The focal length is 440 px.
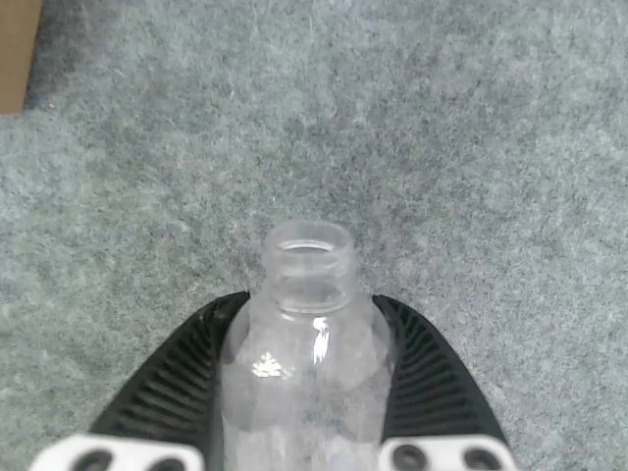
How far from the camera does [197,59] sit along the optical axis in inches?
6.38

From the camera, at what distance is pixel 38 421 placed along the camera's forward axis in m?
0.172

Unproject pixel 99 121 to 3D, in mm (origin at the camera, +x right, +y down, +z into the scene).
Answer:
(-80, -41, 160)

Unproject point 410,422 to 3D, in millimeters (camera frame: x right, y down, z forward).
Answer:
(17, 36, 86)

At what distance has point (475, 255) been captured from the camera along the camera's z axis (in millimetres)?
199

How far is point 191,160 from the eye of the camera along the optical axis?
0.549 feet

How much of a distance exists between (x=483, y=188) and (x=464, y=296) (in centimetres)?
4.9

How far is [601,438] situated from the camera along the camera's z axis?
0.761 feet

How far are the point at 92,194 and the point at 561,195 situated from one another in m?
0.198

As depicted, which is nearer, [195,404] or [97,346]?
[195,404]

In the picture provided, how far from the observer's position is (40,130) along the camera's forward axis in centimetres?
15.7

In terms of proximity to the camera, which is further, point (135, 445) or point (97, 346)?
point (97, 346)

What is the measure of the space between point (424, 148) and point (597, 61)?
0.090 meters

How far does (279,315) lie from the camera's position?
123 millimetres

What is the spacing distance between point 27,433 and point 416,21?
22.2 cm

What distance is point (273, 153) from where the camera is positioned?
173mm

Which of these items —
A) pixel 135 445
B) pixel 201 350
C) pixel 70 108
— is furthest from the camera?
pixel 70 108
